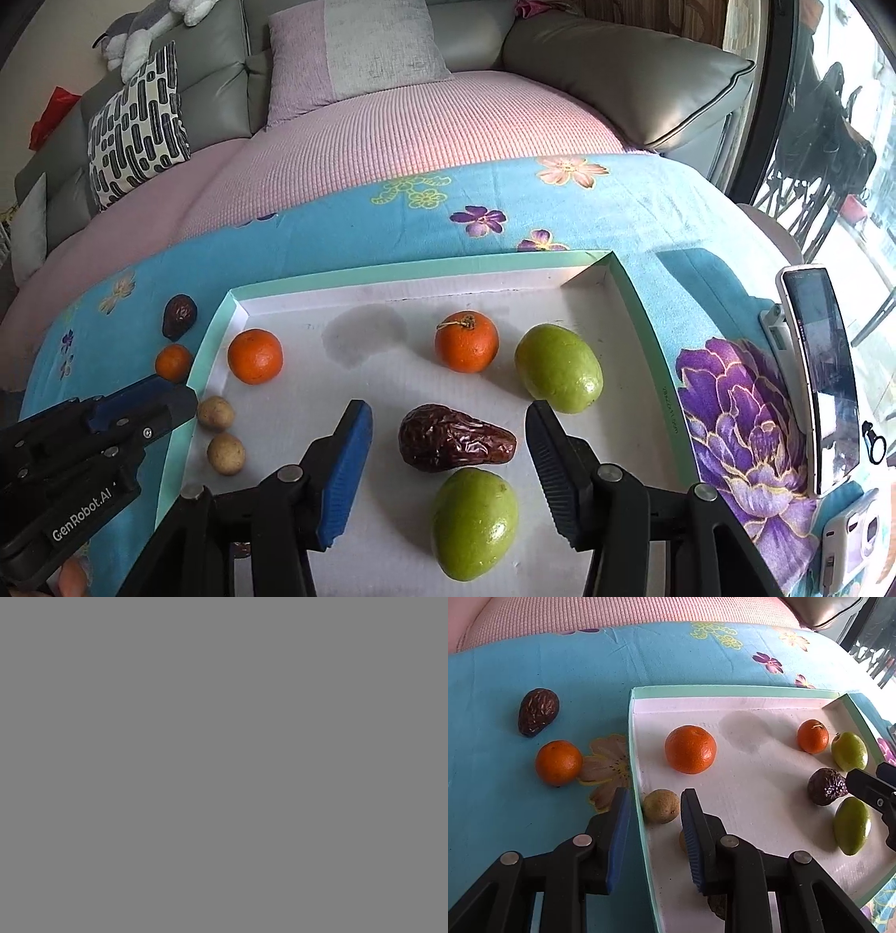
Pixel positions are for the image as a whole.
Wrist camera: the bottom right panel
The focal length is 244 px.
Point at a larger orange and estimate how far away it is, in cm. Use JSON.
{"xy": [690, 748], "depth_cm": 17.0}
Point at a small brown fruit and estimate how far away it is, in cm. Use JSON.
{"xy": [660, 805], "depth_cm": 15.2}
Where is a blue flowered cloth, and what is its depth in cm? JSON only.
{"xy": [449, 808], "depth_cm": 14.3}
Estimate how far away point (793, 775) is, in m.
0.200
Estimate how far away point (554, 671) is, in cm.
24.4
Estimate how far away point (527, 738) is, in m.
0.195
